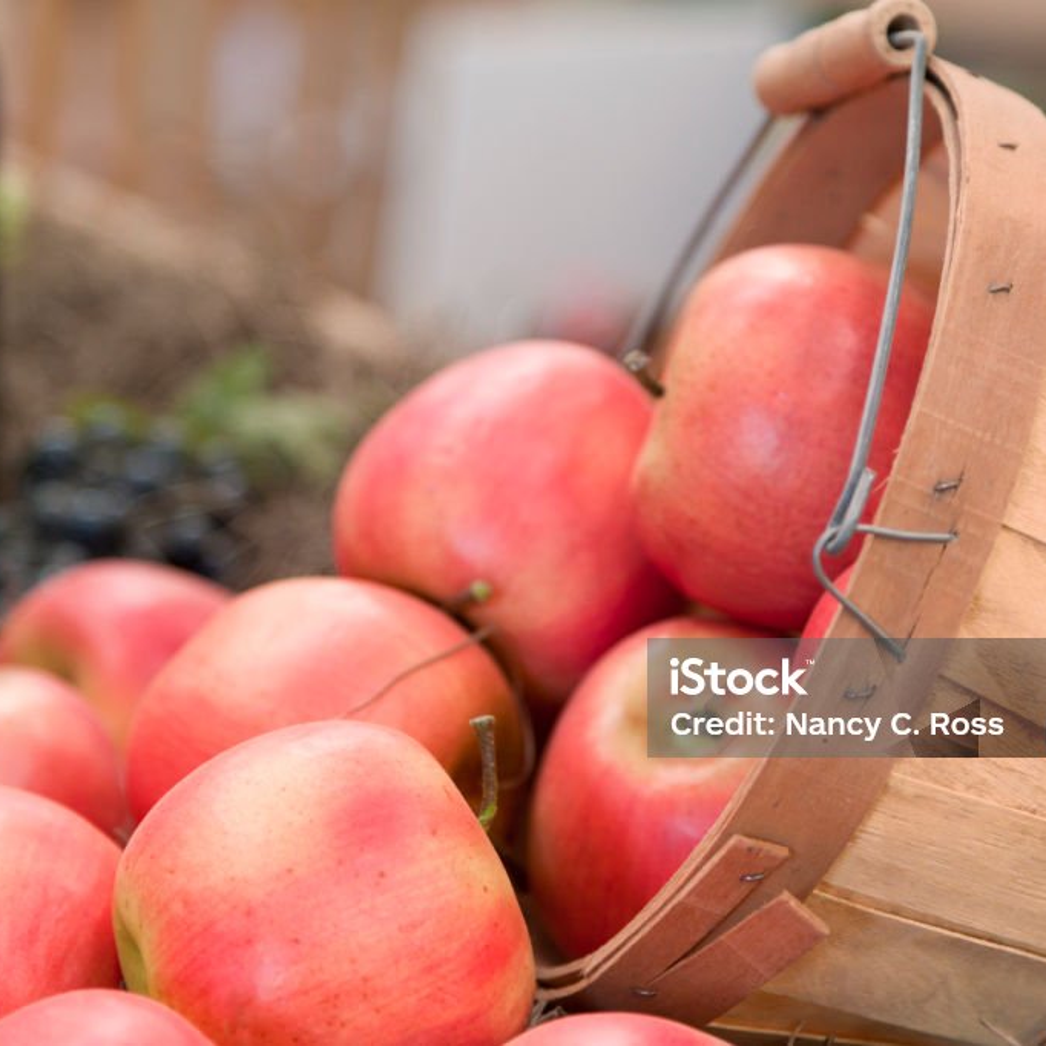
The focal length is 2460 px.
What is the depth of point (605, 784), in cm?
47.7
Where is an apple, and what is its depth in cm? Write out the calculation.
Pixel: (321, 678)
Opposite edges: (140, 704), (497, 666)
Apparent size = sqrt((497 - 140)^2 + (704 - 666)^2) = 359 px
True size: about 7.1 cm
Distance = focal length * true size / apparent size = 2460 * 7.1 / 359 = 48.7 cm
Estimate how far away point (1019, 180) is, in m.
0.436
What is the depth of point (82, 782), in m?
0.518
